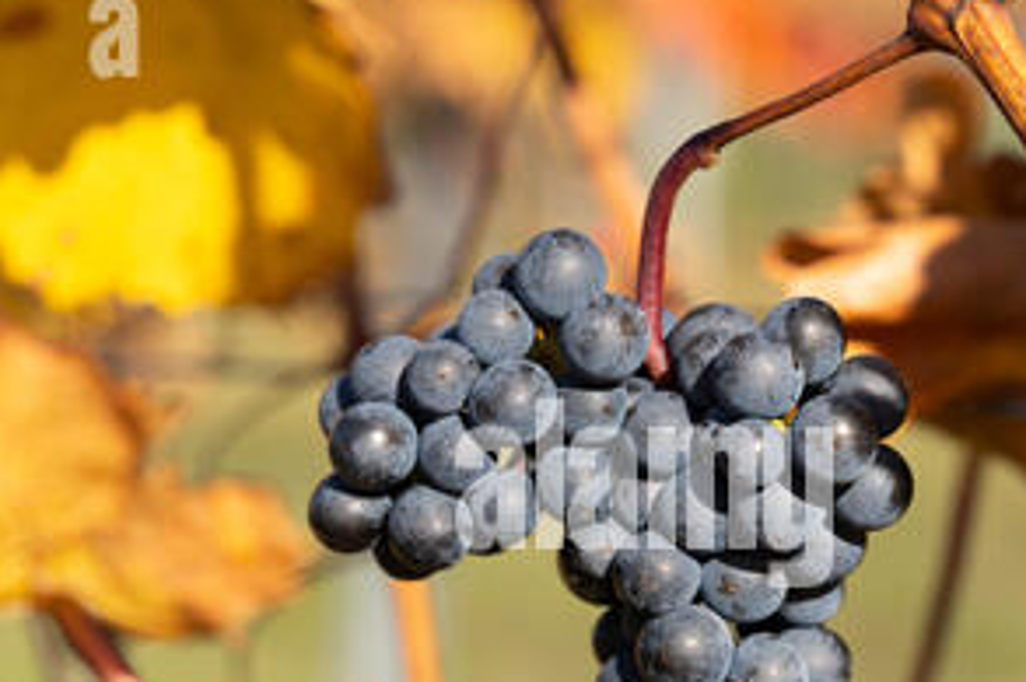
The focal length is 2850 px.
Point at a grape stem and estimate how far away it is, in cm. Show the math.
Location: (712, 155)
Opposite edges: (639, 302), (905, 33)
Apparent span = sqrt((905 - 639)**2 + (302 - 33)**2) = 378 px
True span ~ 5.7 cm
Depth = focal length * true span / apparent span = 2850 * 5.7 / 378 = 43.0 cm
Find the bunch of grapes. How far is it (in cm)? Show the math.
Location: (642, 498)
Opposite edges: (390, 337), (845, 645)
Apparent span = sqrt((845 - 390)**2 + (645 - 337)**2) = 549 px
True span ~ 8.5 cm
Depth = focal length * true span / apparent span = 2850 * 8.5 / 549 = 44.1 cm
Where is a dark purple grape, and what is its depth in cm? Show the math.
Location: (684, 652)
Opposite edges: (639, 673), (730, 634)
Apparent span = sqrt((730 - 639)**2 + (673 - 634)**2) = 99 px
True span ~ 1.5 cm
Depth = focal length * true span / apparent span = 2850 * 1.5 / 99 = 43.2 cm
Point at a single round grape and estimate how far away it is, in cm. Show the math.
Location: (702, 344)
Opposite edges: (677, 386), (730, 306)
Apparent span = sqrt((730 - 677)**2 + (386 - 306)**2) = 96 px
True span ~ 1.5 cm
Depth = focal length * true span / apparent span = 2850 * 1.5 / 96 = 44.5 cm
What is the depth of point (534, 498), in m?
0.44
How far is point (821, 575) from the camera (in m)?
0.44
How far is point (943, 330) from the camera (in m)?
0.58
